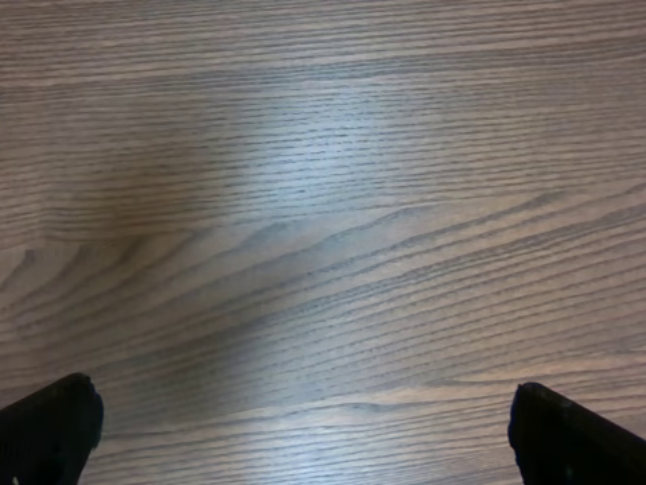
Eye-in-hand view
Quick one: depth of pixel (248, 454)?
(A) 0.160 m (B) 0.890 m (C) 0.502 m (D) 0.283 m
D
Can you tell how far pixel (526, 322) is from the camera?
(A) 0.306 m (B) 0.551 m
A
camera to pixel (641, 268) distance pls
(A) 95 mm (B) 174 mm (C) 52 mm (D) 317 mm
D
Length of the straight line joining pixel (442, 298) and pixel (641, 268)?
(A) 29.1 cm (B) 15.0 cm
B
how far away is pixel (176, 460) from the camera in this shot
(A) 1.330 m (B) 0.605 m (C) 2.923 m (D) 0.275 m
D
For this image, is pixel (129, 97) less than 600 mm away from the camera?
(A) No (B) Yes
B
